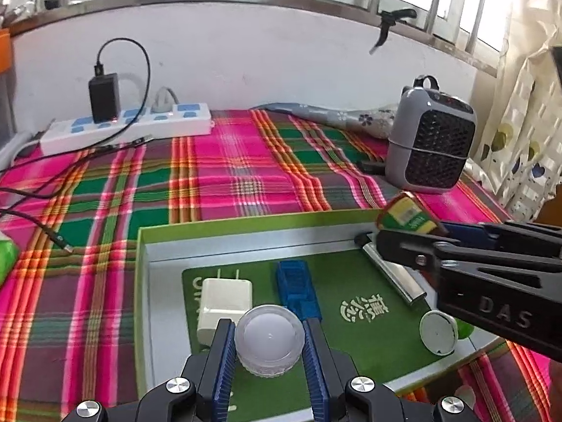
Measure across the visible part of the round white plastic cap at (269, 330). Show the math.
Real size ≈ 3.0 cm
Endpoints: (269, 304), (269, 377)
Apparent size = 377 − 304 = 73 px
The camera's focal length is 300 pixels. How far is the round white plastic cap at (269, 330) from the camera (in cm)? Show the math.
Distance = focal length × real size ÷ apparent size = 300 × 3.0 ÷ 73 = 12.3 cm
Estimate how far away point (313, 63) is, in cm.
46.3
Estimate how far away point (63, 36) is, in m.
0.326
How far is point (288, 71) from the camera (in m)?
0.467
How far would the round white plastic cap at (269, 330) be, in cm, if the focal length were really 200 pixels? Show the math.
Distance = focal length × real size ÷ apparent size = 200 × 3.0 ÷ 73 = 8.2 cm
